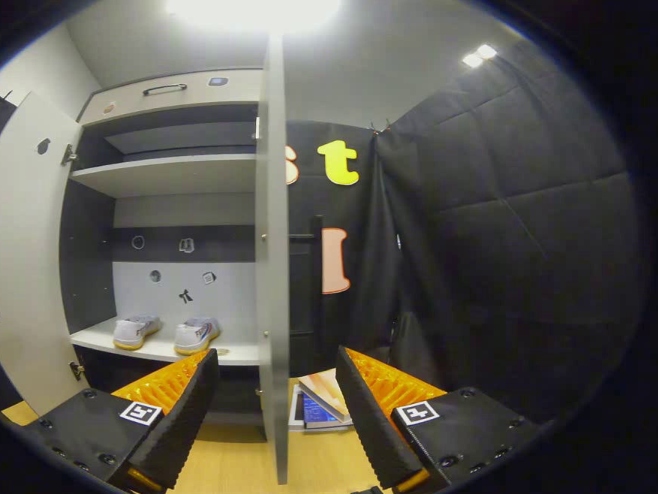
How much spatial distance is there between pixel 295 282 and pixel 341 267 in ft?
0.721

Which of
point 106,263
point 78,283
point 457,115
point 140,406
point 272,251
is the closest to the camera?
point 140,406

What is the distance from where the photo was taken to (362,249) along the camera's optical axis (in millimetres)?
1095

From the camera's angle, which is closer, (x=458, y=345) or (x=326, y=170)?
(x=458, y=345)

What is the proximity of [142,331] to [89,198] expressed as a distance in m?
0.426

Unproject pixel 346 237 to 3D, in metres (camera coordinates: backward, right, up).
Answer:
(-1.078, 0.079, 0.047)

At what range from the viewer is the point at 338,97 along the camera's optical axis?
3.719ft

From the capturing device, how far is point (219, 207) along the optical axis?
63.8cm

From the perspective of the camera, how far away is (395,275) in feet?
3.459

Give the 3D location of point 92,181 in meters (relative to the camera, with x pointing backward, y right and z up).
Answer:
(-0.348, -0.558, 0.194)

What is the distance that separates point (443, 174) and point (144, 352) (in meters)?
1.021

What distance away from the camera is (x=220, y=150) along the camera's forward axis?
61.7 cm

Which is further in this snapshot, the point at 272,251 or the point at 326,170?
the point at 326,170

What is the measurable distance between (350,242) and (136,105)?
98.8cm

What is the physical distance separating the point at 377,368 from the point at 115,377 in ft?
2.410

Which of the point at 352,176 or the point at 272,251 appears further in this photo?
the point at 352,176

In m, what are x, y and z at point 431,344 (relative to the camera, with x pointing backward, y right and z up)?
(-0.851, 0.440, -0.440)

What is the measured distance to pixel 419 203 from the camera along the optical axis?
0.899 m

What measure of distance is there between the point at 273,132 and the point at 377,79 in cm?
142.2

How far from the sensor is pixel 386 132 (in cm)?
108.5

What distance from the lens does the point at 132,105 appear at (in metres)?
0.320

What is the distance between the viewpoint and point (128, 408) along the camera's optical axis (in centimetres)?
4.4

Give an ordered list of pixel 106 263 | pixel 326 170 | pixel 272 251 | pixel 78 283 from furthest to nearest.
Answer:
pixel 326 170
pixel 106 263
pixel 78 283
pixel 272 251
